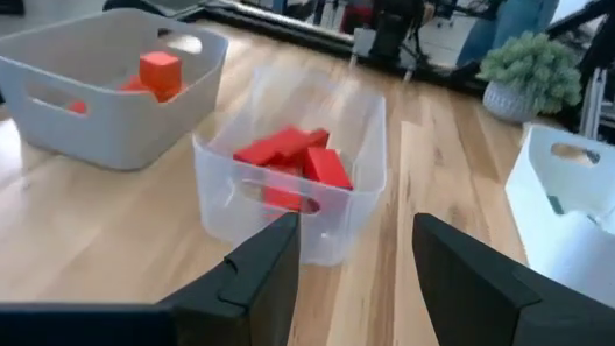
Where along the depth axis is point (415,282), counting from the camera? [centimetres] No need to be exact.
30
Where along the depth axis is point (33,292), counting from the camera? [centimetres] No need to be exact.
24
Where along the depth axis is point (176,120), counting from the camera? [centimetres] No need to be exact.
38
